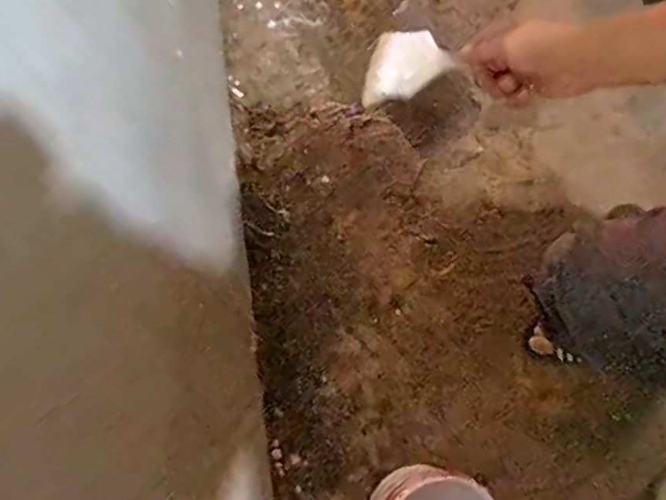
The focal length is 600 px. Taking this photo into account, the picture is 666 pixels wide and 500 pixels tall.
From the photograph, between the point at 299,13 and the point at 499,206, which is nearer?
the point at 499,206

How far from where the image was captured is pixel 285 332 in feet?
3.873

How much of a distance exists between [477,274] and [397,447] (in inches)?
15.11

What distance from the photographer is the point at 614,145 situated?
4.176ft

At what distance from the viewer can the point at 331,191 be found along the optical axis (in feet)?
4.211

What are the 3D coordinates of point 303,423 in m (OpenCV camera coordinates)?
(-0.055, 0.328, 1.144)

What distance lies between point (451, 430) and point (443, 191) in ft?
1.616

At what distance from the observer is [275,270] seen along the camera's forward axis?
1215 millimetres

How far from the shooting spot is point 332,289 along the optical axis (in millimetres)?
1227

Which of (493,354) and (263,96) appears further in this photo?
(263,96)

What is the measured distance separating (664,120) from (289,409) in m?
0.984

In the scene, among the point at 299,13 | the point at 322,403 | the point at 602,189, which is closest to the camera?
the point at 322,403

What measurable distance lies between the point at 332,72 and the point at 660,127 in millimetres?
726

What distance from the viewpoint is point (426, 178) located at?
128.7 cm

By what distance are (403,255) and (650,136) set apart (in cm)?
59.6

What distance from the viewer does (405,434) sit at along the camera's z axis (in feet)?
3.816

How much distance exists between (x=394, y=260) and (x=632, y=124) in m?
0.593

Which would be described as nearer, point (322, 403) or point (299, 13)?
point (322, 403)

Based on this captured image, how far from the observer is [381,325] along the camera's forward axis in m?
1.216

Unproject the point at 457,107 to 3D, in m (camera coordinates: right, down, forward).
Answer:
(0.272, -0.311, 1.294)

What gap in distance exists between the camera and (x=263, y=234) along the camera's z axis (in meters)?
1.243

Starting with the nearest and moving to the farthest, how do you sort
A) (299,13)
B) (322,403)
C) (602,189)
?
(322,403)
(602,189)
(299,13)

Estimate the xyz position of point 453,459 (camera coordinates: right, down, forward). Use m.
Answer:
(0.232, 0.405, 1.146)
